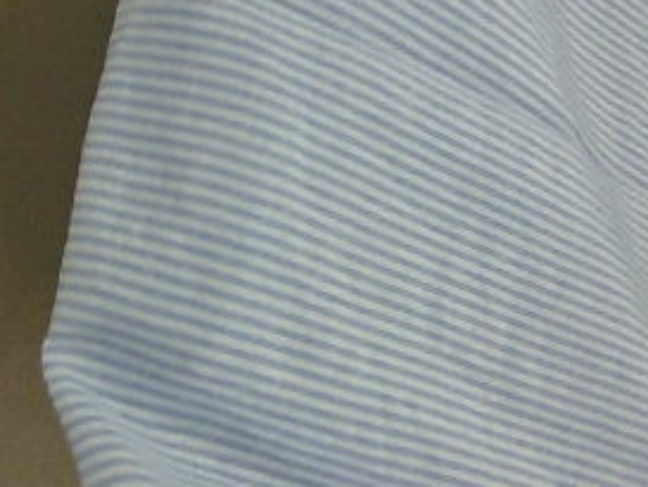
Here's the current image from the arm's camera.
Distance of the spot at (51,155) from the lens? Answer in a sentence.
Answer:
The z-distance from the camera to the spot at (51,155) is 20.3 cm.
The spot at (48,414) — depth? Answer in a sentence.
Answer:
The camera is separated from the spot at (48,414) by 20.8 cm.
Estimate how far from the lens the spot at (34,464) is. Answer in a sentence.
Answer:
From the viewpoint of this photo, the spot at (34,464) is 20.8 cm away.
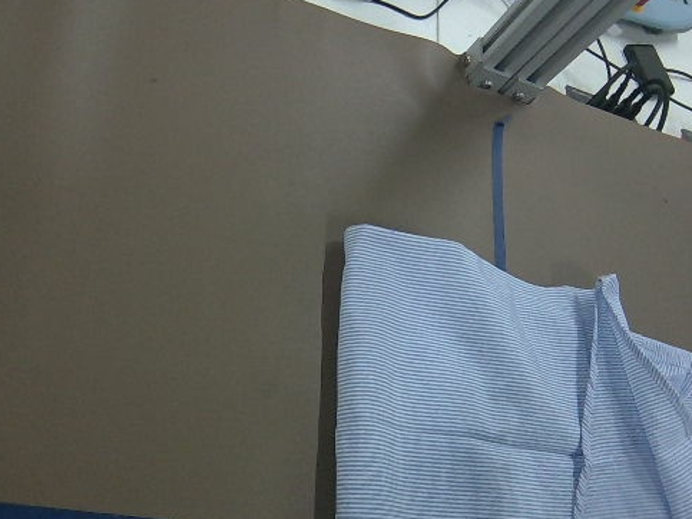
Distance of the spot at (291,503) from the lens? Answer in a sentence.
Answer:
The z-distance from the camera to the spot at (291,503) is 38.0 cm.
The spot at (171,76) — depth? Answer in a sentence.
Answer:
The camera is separated from the spot at (171,76) by 45.9 cm.
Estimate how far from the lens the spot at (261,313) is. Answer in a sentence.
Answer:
From the viewpoint of this photo, the spot at (261,313) is 42.0 cm away.
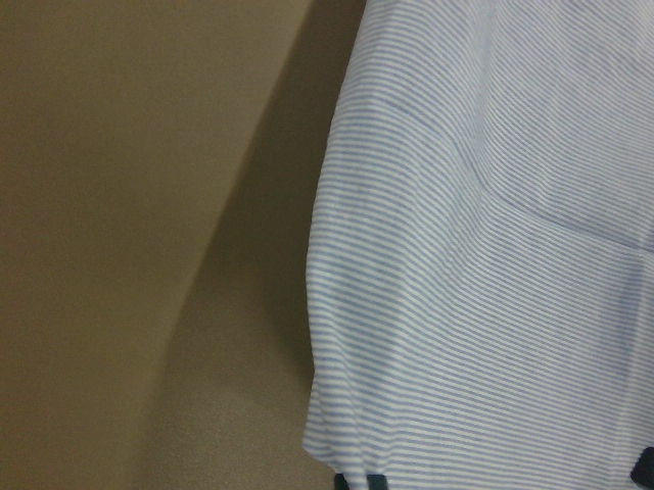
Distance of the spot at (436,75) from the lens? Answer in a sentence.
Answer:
The z-distance from the camera to the spot at (436,75) is 19.5 cm.
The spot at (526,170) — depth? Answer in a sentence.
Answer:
The camera is separated from the spot at (526,170) by 23.8 cm.
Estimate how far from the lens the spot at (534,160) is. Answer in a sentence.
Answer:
From the viewpoint of this photo, the spot at (534,160) is 24.0 cm away.
